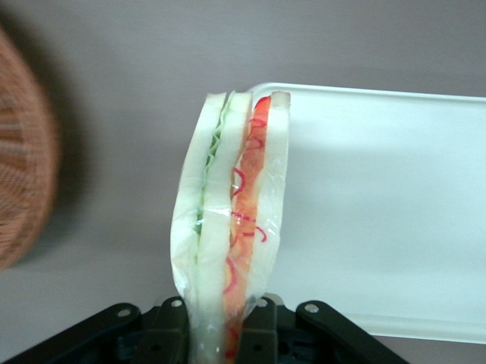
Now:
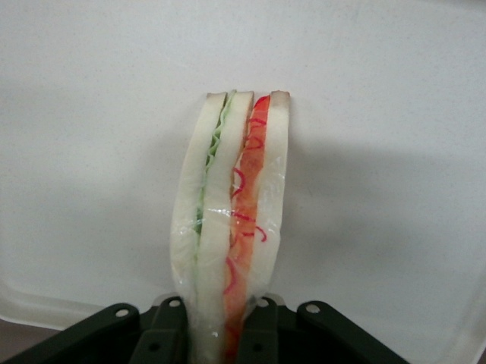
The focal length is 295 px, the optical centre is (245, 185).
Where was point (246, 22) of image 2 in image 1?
[417, 131]
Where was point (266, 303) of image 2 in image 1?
on the gripper
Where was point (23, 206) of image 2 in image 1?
hidden
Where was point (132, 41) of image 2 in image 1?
[347, 146]
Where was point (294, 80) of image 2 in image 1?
[445, 159]
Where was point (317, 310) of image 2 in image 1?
on the gripper
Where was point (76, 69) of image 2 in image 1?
[310, 164]
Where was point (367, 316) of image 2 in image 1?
out of view
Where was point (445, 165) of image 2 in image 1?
out of view
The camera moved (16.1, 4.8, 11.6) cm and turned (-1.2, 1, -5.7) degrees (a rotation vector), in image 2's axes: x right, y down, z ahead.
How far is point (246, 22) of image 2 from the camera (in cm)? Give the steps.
Match in image 1: (417, 131)
Lens distortion: small
Corrected for the turn = (417, 131) rotated by (1.2, -1, 5.7) degrees = (416, 142)
Disparity in x = 416 − 246 = 170 px
Pixels from centre = 416 − 245 = 171 px
Depth = (focal length × move right − pixels from centre × move ahead) / disparity = (295 × 16.1 − 171 × 11.6) / 170 = (4749.5 − 1983.6) / 170 = 2765.9 / 170 = 16.3 cm
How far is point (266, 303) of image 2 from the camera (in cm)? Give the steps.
Match in image 1: it moves with the camera, so can't triangulate
Depth by eye ≈ 11.6 cm
